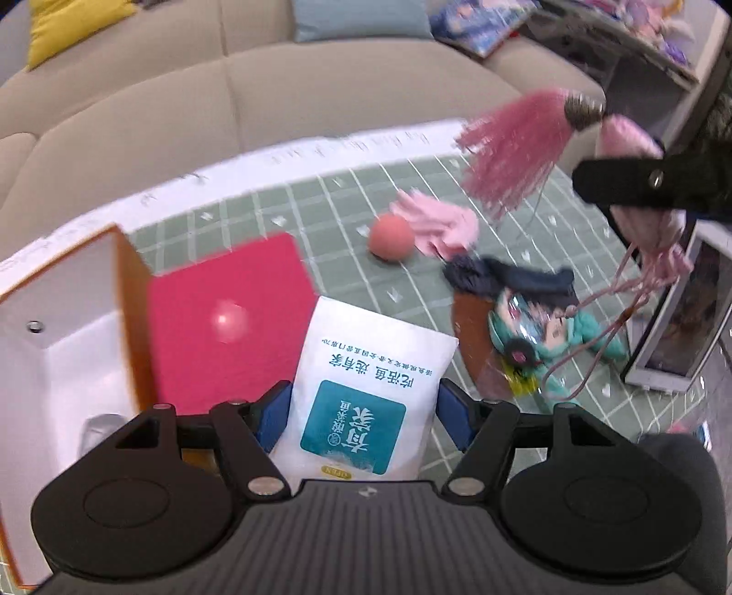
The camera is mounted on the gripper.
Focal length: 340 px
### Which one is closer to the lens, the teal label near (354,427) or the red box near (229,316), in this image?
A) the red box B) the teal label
B) the teal label

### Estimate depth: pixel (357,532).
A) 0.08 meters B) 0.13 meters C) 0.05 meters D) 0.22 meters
C) 0.05 meters

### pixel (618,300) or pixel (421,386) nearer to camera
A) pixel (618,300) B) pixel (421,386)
B) pixel (421,386)

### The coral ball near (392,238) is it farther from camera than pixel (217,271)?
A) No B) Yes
B) Yes

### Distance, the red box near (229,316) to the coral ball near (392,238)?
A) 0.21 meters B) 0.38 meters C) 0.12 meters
A) 0.21 meters

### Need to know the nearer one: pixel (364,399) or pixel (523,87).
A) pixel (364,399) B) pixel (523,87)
A) pixel (364,399)

